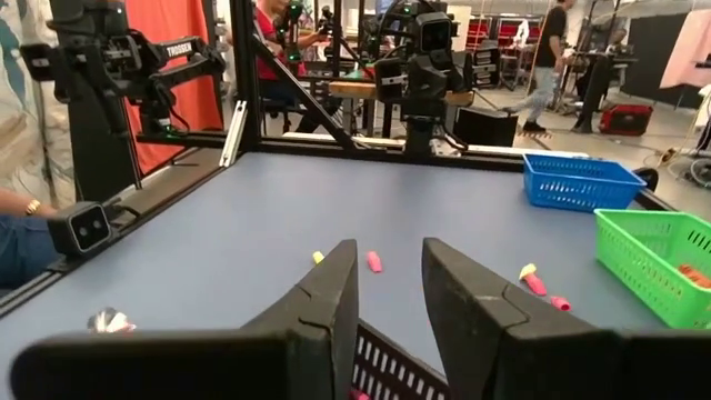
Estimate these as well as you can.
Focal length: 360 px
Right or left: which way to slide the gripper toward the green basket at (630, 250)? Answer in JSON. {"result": "right"}
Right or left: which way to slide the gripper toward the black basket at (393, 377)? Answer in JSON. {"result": "right"}
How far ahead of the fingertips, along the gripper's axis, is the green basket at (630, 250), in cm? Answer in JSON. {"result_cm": 22.5}
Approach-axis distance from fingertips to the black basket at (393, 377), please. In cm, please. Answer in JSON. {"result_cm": 8.3}
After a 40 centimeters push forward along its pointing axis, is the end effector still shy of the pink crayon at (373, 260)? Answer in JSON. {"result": false}
